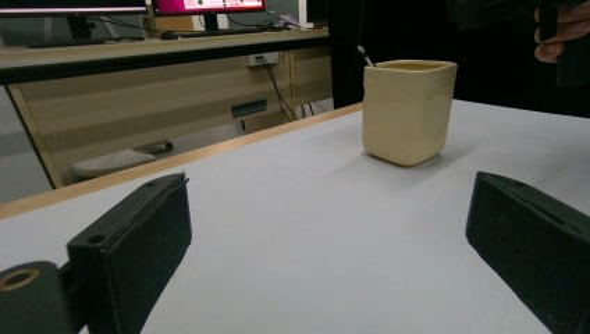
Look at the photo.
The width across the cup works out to 9.5 cm.
